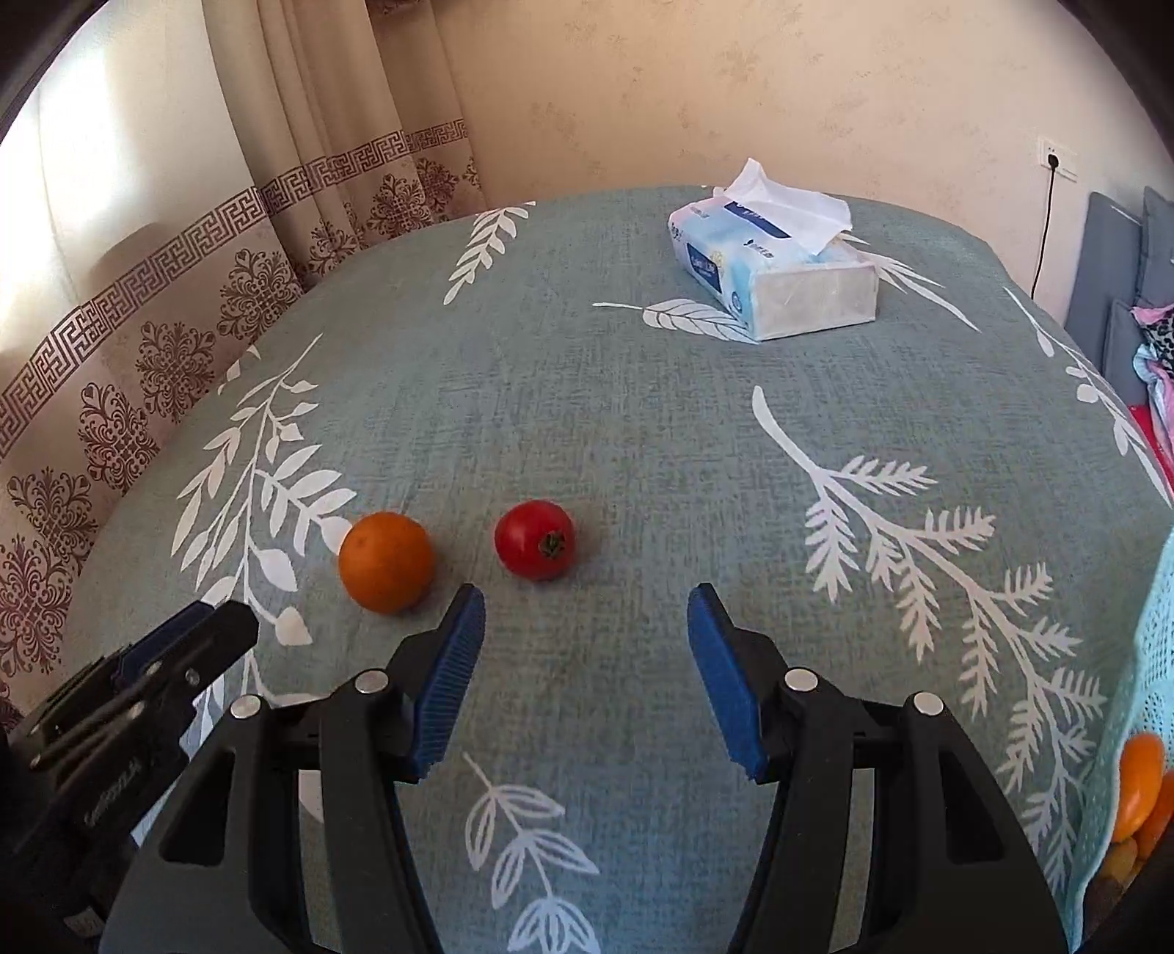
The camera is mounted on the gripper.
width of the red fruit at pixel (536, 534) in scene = 2.8 centimetres
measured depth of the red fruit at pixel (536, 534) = 14.8 centimetres
